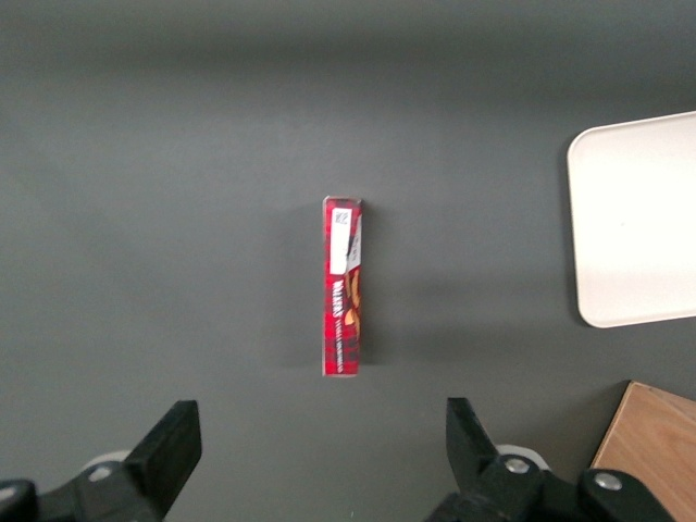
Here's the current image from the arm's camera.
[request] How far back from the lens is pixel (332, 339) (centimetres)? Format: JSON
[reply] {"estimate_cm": 50.5}
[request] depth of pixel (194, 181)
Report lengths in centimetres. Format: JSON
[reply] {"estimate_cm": 57.6}
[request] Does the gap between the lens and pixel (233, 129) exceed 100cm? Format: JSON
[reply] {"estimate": false}
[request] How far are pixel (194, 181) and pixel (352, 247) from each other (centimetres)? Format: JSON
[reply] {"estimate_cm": 25.1}
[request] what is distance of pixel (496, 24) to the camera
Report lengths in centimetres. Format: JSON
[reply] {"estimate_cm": 52.7}
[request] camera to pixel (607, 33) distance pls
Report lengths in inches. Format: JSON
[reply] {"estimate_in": 20.5}
